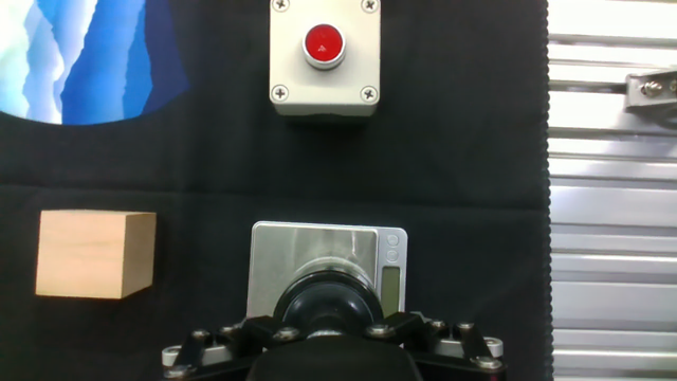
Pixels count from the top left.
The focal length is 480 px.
How far are the red-button box at (324, 57) and the wooden cube at (95, 253) from each other (mm)? Answer in JSON.
Answer:
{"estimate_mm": 210}
At what distance from the camera does the spot at (648, 71) appear (mm)? Answer in JSON.
Answer:
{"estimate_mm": 411}
Where along the depth axis is the red-button box at (324, 57), counting from the camera (mm)? Answer in JSON.
Answer:
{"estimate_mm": 309}
What's the depth to the lid at (329, 305) (mm)? Answer in JSON.
Answer:
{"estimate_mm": 226}
how far is it the lid at (329, 305) to the spot at (529, 162)
In mm, please. Answer in JSON.
Answer:
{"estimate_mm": 255}
